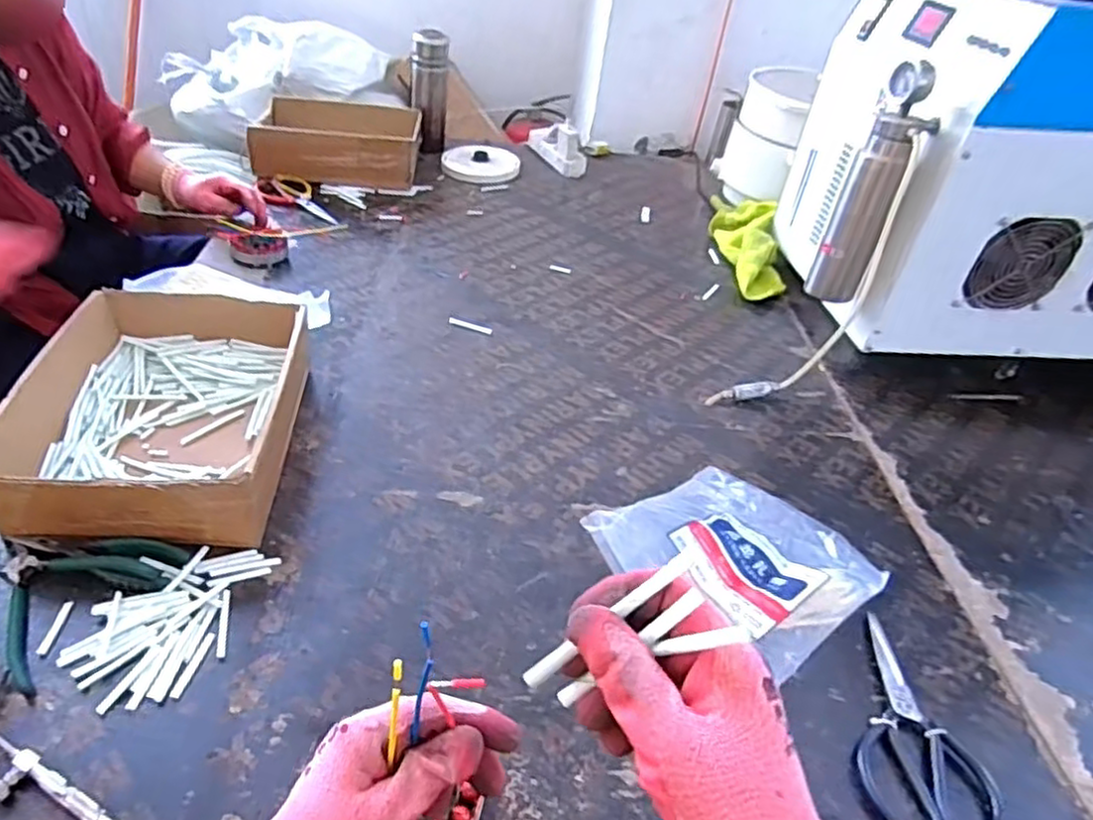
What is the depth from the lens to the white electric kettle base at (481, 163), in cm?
144.1
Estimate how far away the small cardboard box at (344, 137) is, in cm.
134.5
